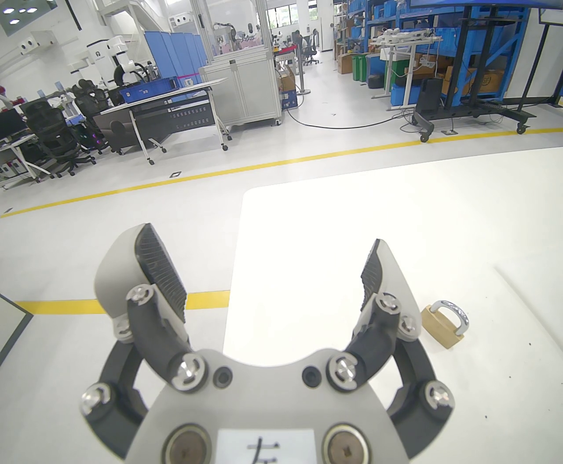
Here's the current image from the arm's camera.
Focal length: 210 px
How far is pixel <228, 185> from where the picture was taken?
2.005 meters
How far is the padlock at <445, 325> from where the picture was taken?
0.219 meters
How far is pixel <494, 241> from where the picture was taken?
0.309 meters
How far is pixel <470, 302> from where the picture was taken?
0.257 meters
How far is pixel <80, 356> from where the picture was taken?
1.052 meters
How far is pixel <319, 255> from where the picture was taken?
0.350 meters
